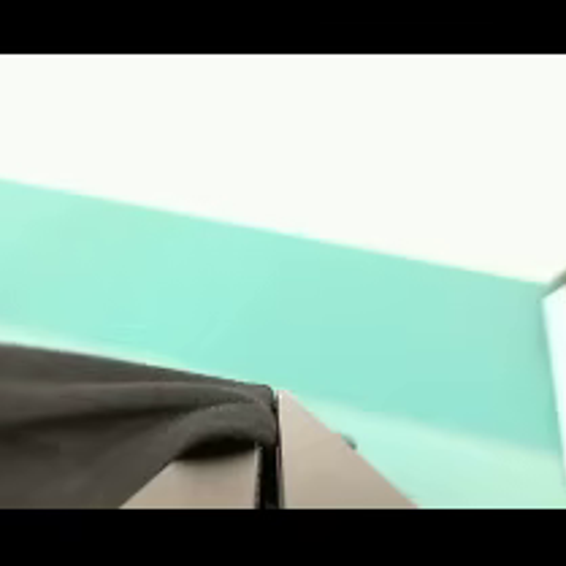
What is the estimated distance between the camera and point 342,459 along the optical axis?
0.389 feet

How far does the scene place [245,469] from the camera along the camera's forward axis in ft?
0.380

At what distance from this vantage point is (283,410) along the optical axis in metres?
0.146

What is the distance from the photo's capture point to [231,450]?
0.122 metres

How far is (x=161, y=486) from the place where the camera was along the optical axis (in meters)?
0.107
